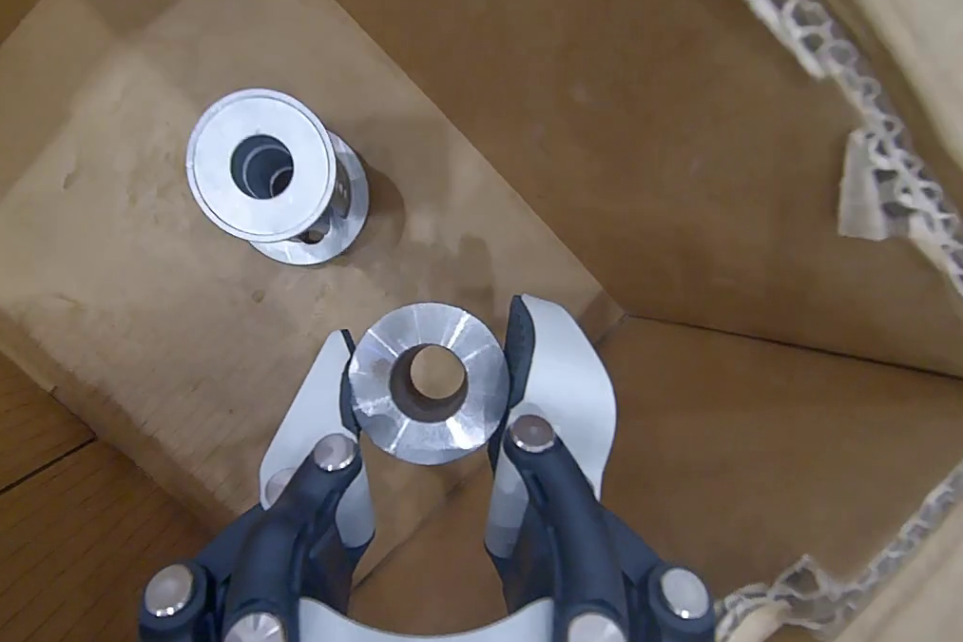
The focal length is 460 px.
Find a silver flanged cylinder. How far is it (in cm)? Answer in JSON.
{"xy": [235, 147], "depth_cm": 14.4}
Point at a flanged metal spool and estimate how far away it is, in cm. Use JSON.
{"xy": [416, 427], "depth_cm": 10.4}
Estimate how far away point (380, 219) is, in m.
0.210
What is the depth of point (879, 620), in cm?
7.8
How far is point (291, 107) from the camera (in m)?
0.143
